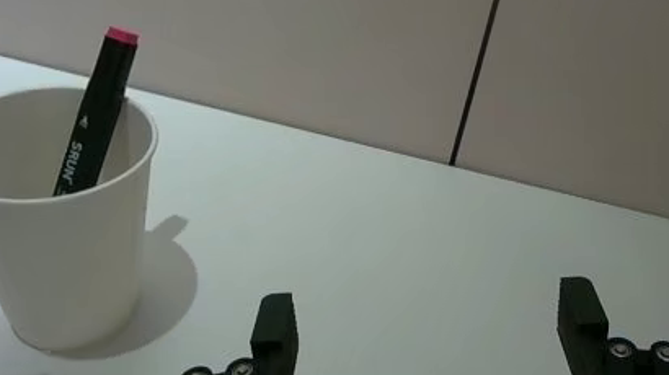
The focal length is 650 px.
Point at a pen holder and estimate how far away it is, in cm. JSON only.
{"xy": [59, 255], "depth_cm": 28.4}
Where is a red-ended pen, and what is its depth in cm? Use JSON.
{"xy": [106, 90], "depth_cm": 31.0}
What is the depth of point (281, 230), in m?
0.430
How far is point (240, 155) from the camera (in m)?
0.485
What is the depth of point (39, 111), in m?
0.316
